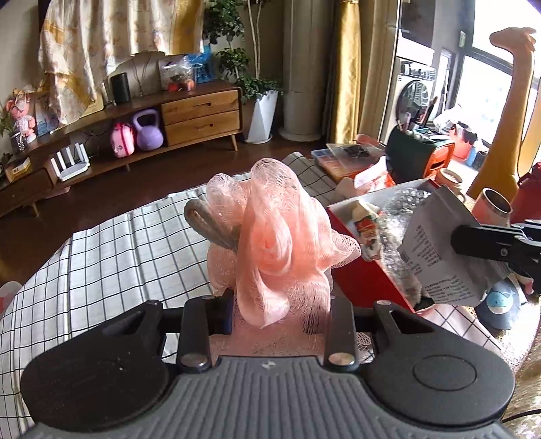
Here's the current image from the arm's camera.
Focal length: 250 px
> Locate a checked tablecloth with one point.
(118, 253)
> Where in the image can you see a red box?
(365, 280)
